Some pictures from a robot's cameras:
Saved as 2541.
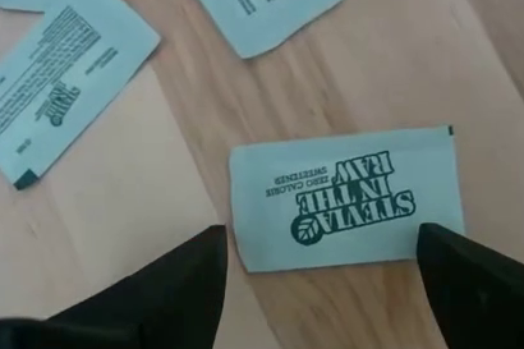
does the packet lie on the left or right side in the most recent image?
Left.
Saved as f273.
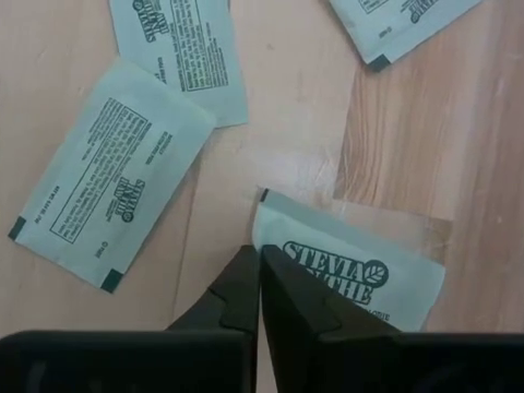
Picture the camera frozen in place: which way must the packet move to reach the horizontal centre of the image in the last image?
Right.
